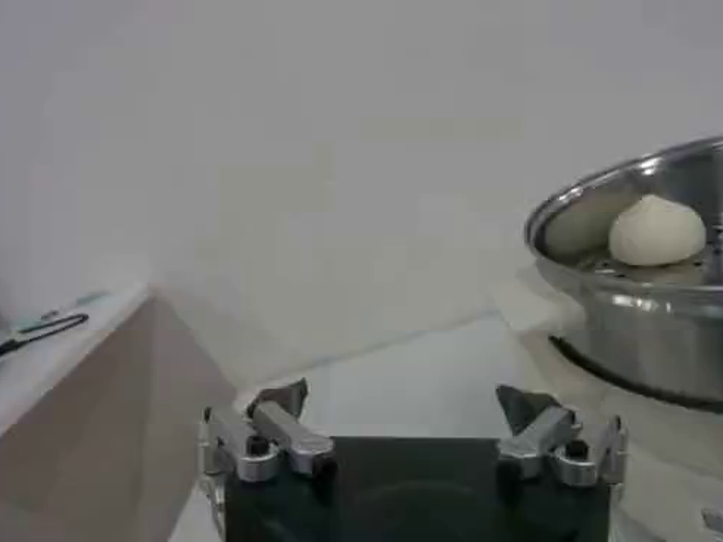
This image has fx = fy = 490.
From where this photo was taken, how far away is the point at (555,80), in inches? No need to be exact. Say it as you would aloud.
Answer:
Twenty-four inches
I want to know how far the point at (555,80) is from the point at (719,416). I need it in inches. No need to be exact. Say it as you would aloud.
Answer:
Twenty inches
From where this photo was taken, how far away is the point at (678,477), in inches? No need to be exact. Say it as you would aloud.
Answer:
Eleven inches
whats closer to the camera the point at (64,363) or the point at (27,139)
Answer:
The point at (64,363)
How far would I have to move to get from the point at (27,139) to the point at (162,148) in a straight line, in inches? No need to be exact. Say it as you would aloud.
Answer:
Eight inches
